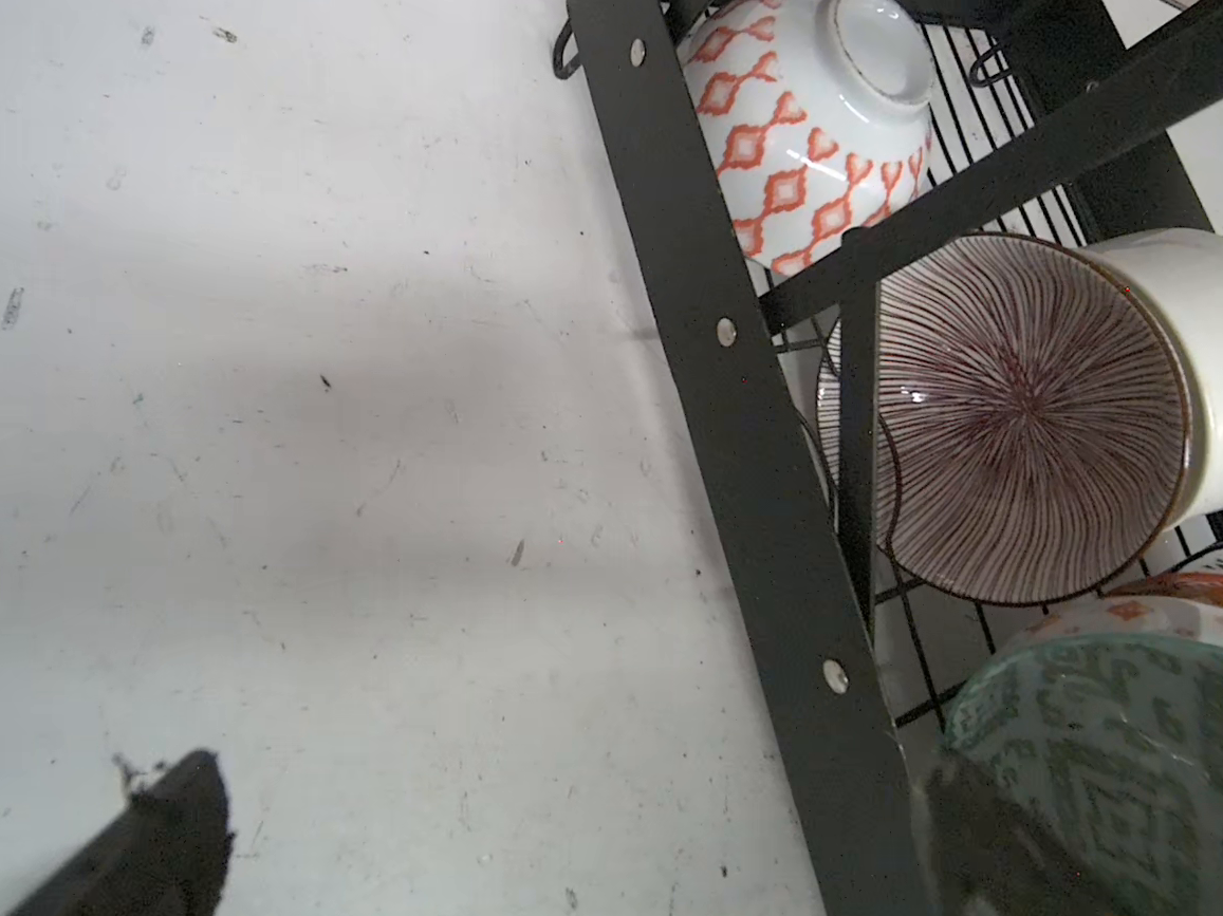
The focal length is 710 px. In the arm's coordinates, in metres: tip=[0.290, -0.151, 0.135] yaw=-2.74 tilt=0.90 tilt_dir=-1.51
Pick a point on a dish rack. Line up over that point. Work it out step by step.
Dish rack: pixel (699, 248)
Spot straight below the gripper: (389, 722)
Gap right in the image ~ 0.073 m
Gap up in the image ~ 0.126 m
Image right, in the arm's axes = (cos(yaw), sin(yaw)) = (cos(-2.74), sin(-2.74)) = (-0.920, -0.391)
Image up, in the arm's axes = (-sin(yaw), cos(yaw)) = (0.391, -0.920)
Move = gap right * image right + gap up * image up = 0.073 * (-0.920, -0.391) + 0.126 * (0.391, -0.920) = (-0.018, -0.144) m
New position = tip + move = (0.290, -0.151) + (-0.018, -0.144) = (0.272, -0.295) m
Distance to move = sqrt((-0.018)**2 + (-0.144)**2) = 0.145 m
Lined up already (within 0.02 m)? 0.145 >= 0.02, so no
